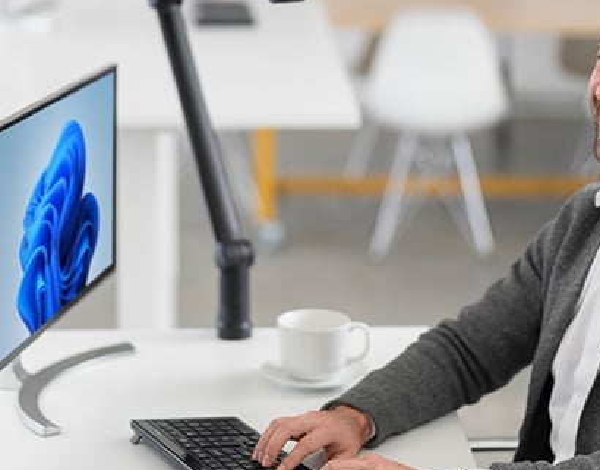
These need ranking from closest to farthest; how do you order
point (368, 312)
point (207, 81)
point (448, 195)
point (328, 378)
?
1. point (328, 378)
2. point (207, 81)
3. point (368, 312)
4. point (448, 195)

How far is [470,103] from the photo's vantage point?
15.7ft

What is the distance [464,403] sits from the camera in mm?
2150

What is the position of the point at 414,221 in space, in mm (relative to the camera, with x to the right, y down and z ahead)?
(374, -43, 5282)

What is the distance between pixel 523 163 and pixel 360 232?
1180 mm

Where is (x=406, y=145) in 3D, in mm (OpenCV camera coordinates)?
(331, -279, 5060)

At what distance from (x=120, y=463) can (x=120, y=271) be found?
1756 millimetres

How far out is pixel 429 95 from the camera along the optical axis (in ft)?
15.6

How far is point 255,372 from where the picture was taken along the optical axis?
2.24 m

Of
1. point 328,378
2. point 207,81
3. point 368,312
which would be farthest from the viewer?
point 368,312

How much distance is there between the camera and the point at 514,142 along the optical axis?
6479 mm

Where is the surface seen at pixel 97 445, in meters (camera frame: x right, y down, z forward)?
(-0.25, 0.26, 1.98)

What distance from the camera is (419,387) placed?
209 cm

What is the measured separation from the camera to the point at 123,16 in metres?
4.48

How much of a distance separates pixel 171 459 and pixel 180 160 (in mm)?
4410

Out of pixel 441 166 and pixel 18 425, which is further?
pixel 441 166

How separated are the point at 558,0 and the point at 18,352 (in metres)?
3.60

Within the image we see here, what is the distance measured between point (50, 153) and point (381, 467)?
0.55 metres

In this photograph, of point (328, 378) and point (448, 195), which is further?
point (448, 195)

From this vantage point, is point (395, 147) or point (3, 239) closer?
point (3, 239)

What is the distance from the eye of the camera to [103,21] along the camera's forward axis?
173 inches

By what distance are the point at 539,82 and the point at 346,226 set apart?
2265mm

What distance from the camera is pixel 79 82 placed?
6.59 feet
